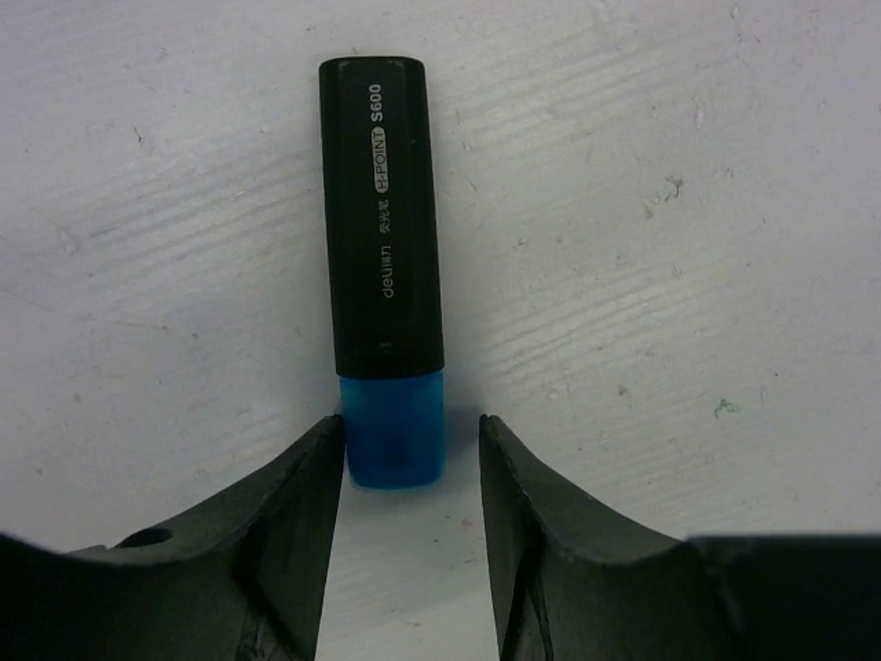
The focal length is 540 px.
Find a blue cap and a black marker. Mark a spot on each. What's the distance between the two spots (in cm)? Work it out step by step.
Blue cap: at (393, 416), depth ~ 13.7 cm
Black marker: at (375, 102), depth ~ 11.8 cm
Difference across the image ~ 7.2 cm
Depth difference = 13.7 - 11.8 = 1.9 cm
Total distance = sqrt(difference across the image**2 + depth difference**2) = sqrt(7.2**2 + 1.9**2) = 7.4 cm
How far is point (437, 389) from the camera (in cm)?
14.2
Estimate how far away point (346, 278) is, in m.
0.128
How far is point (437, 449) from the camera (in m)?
0.146
